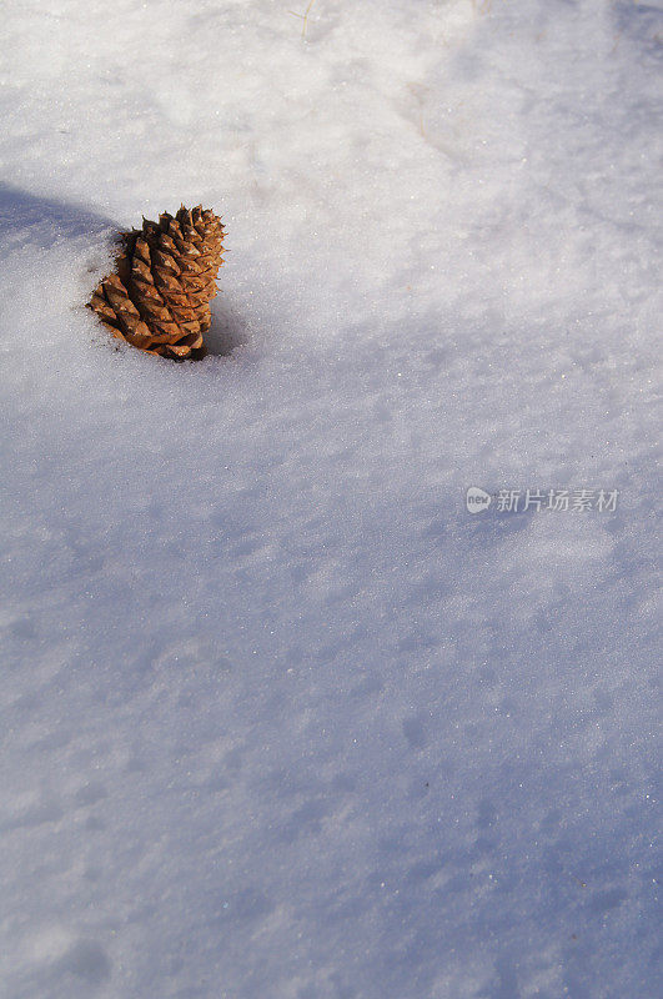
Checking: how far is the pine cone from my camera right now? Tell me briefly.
48.0 cm from the camera.

